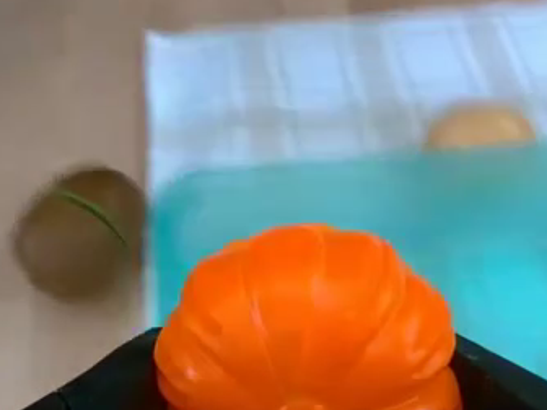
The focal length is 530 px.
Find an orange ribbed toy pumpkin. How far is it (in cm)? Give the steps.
Pixel: (306, 376)
Edge pixels: (161, 394), (448, 364)
Size in the image = √((448 − 161)² + (394 − 364)²) = 289 px
Real size ≈ 4.6 cm
Depth = focal length × real size / size in the image = 530 × 4.6 / 289 = 8.4 cm
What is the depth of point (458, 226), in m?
0.249
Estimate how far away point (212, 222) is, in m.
0.223
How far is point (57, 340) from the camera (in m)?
0.243
